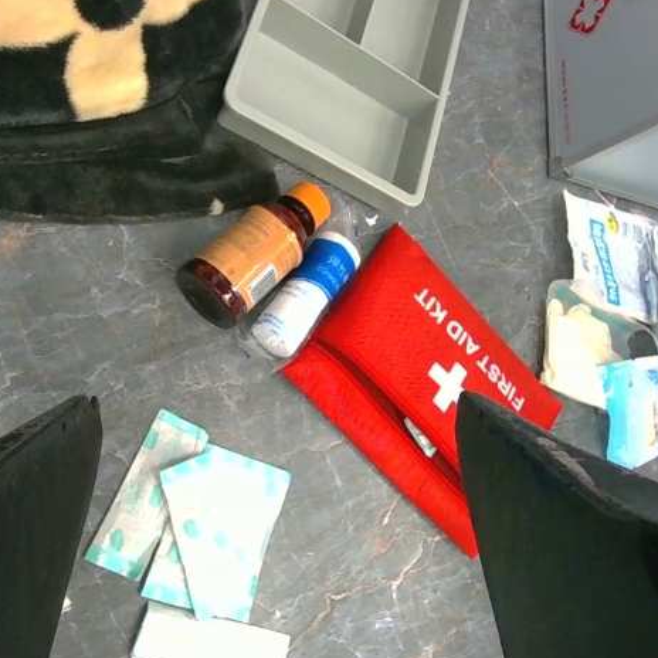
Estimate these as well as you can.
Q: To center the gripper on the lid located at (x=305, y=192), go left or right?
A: right
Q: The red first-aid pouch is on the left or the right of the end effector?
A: right
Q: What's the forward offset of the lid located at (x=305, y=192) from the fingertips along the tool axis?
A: 215 millimetres
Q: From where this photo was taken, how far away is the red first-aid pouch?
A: 392 millimetres
